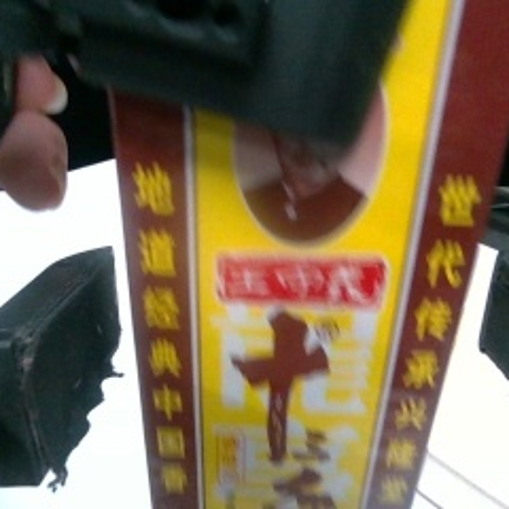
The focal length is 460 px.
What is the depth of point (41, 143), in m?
0.100
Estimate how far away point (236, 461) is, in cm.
8.2
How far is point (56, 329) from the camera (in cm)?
8.0
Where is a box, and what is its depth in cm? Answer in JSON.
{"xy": [302, 238], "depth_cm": 6.4}
